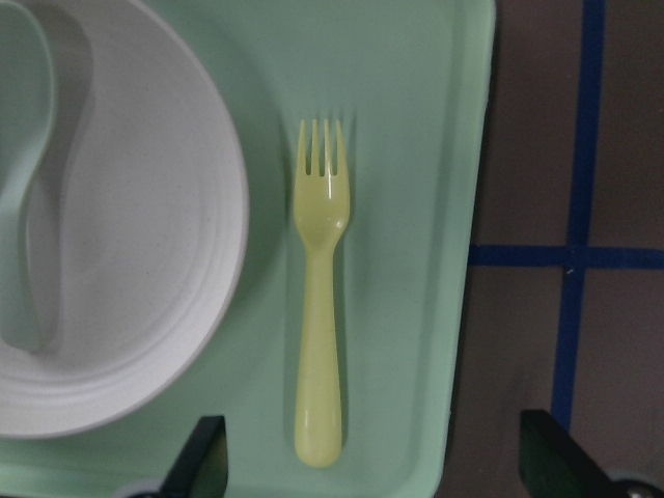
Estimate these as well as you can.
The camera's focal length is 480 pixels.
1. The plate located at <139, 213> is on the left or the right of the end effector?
Left.
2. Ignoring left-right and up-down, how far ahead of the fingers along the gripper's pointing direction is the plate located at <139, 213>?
6.5 centimetres.
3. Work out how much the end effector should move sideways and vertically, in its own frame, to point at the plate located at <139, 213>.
Left by 10.1 centimetres, up by 6.8 centimetres.
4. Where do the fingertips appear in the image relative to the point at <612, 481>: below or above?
Above.
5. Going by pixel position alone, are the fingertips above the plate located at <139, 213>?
No.
